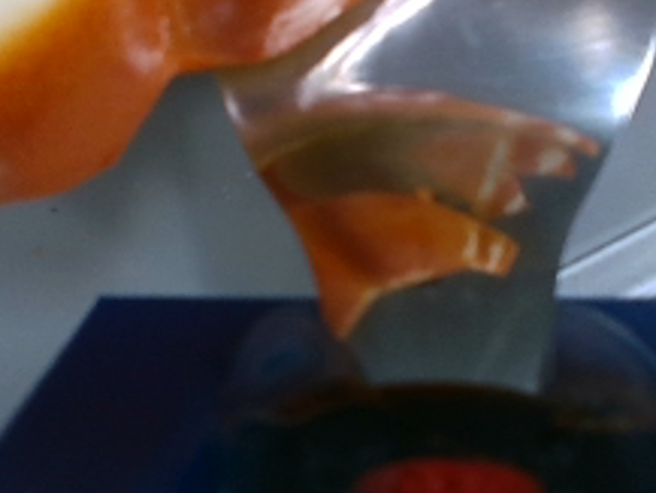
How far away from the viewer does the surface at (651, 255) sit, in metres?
The camera is 0.133 metres from the surface at (651, 255).

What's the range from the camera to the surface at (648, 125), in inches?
Roughly 5.4 inches from the viewpoint.

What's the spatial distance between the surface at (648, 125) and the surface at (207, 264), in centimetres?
That's roughly 6.8 centimetres.

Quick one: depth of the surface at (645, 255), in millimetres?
That's 133 millimetres.

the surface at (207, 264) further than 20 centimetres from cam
no

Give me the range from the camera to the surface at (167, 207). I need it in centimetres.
Looks like 13.5 centimetres.

